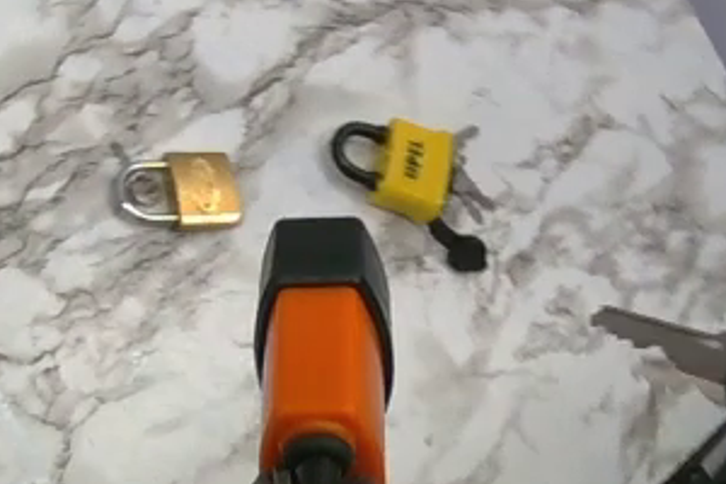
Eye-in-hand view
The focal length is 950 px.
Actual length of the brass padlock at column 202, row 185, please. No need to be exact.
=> 0.05 m
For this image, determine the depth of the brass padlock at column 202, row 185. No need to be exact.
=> 0.44 m
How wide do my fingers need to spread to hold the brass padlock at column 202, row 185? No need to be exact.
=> 0.04 m
